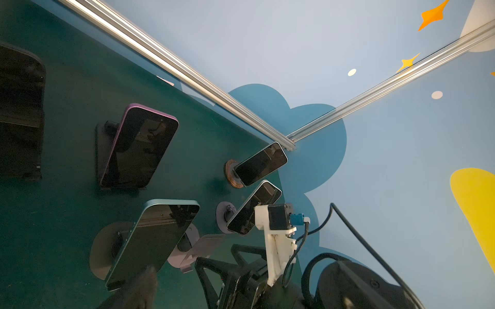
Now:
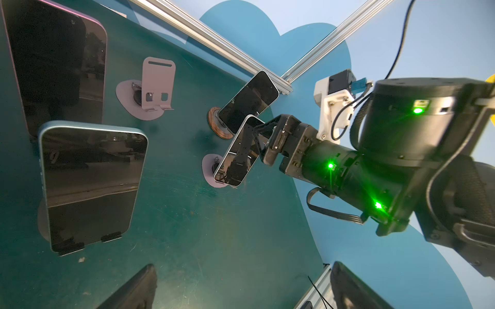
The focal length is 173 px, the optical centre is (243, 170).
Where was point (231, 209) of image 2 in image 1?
hidden
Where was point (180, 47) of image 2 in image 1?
[208, 108]
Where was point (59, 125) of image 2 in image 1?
[155, 203]
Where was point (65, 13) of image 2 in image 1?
[160, 116]
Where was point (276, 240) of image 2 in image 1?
hidden
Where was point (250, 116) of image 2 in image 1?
[265, 181]
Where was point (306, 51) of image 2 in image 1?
[309, 120]
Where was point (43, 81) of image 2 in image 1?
[127, 151]
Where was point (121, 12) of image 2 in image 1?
[170, 82]
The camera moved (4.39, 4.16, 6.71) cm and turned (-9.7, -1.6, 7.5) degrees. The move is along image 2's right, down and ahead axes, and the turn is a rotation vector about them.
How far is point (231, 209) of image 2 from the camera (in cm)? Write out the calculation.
Same point in image 1: hidden, so can't triangulate
Depth ≈ 41.2 cm
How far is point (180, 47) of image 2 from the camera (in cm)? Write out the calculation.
Same point in image 1: (208, 108)
Lens distortion: small, but non-square pixels can throw off triangulation
Depth ≈ 46.7 cm
